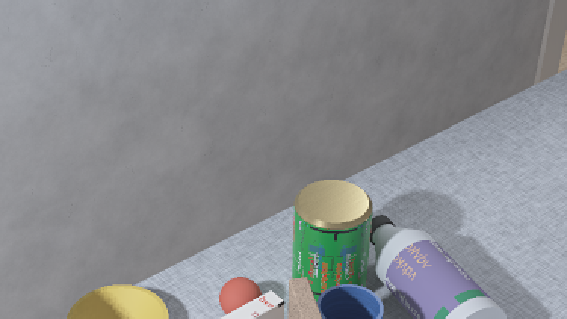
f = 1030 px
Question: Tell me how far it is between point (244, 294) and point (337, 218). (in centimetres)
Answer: about 11.5 cm

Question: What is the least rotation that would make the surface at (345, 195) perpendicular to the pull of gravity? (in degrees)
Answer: about 0°

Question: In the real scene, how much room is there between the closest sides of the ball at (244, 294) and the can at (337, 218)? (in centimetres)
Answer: about 3.8 cm

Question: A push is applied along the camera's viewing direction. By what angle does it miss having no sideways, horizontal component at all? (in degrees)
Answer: about 54°

